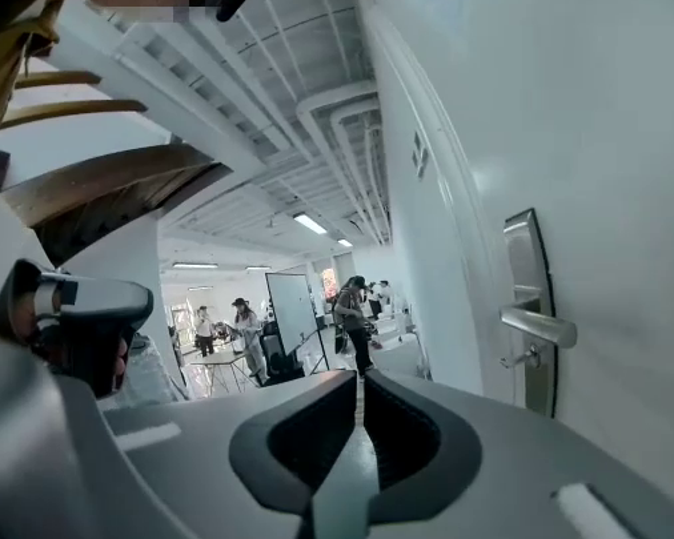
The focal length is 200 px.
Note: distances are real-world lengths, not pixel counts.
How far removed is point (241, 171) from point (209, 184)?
0.39 metres

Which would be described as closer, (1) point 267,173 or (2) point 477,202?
(2) point 477,202

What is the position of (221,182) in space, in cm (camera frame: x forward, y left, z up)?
(183.4, 116.4, 86.3)

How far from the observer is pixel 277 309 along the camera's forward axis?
2.08 meters

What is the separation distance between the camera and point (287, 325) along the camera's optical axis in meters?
2.18

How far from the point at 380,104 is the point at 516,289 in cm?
144.3

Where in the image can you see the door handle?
(538, 329)

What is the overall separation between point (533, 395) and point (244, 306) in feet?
11.50

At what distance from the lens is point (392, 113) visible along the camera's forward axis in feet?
2.75

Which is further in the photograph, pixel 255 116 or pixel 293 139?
pixel 293 139

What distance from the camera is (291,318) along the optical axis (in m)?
2.31

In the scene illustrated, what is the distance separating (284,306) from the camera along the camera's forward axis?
2.24 m

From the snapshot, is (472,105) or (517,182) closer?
(517,182)

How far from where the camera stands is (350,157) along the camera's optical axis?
1.73 metres

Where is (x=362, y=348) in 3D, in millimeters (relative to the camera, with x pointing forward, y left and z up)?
(2618, -342, -1079)

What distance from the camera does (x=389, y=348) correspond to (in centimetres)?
241.8

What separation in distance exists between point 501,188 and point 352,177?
7.083 feet

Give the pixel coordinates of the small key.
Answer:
(517, 361)

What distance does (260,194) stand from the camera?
2571 millimetres
